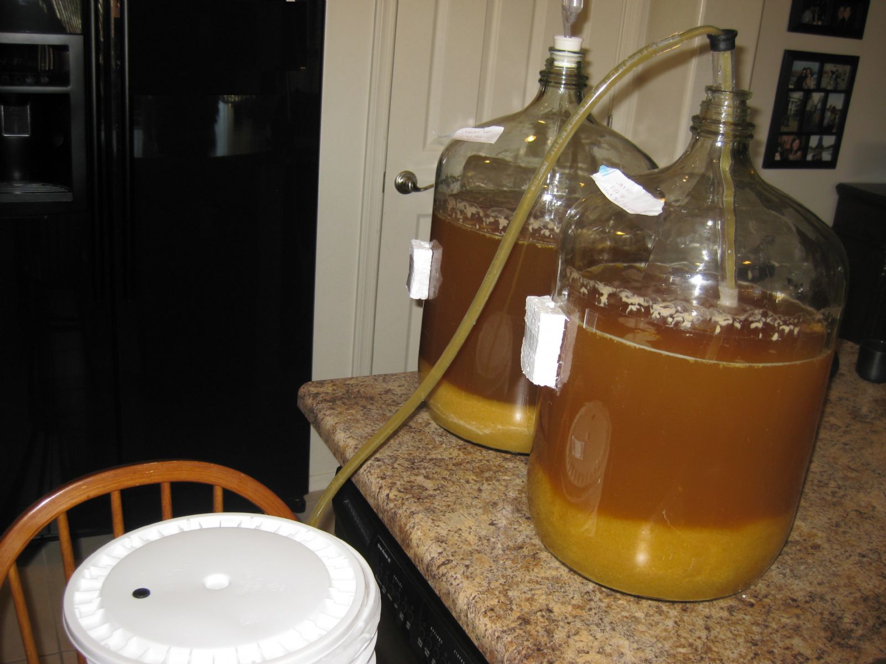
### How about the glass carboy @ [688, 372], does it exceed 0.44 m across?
No

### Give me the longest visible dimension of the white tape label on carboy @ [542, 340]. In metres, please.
Roughly 0.086 m.

